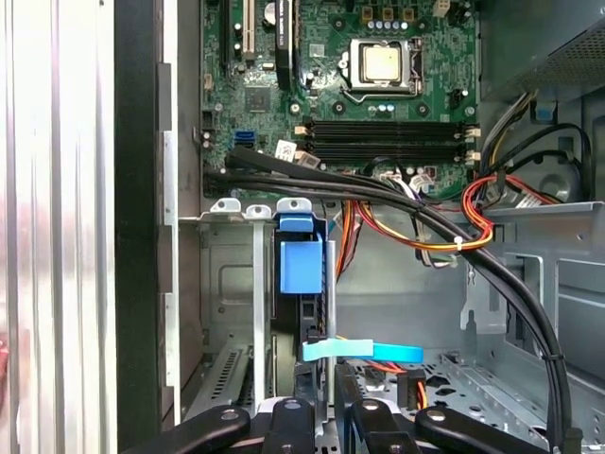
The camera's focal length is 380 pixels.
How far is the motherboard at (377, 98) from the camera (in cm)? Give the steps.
Actual size ≈ 24.3 cm
Endpoints: (202, 98), (475, 98)
Apparent size = 475 − 202 = 273 px
Depth = focal length × actual size / apparent size = 380 × 24.3 / 273 = 33.8 cm
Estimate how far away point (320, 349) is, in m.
0.180
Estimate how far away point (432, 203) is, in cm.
33.7
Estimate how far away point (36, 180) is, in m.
0.333
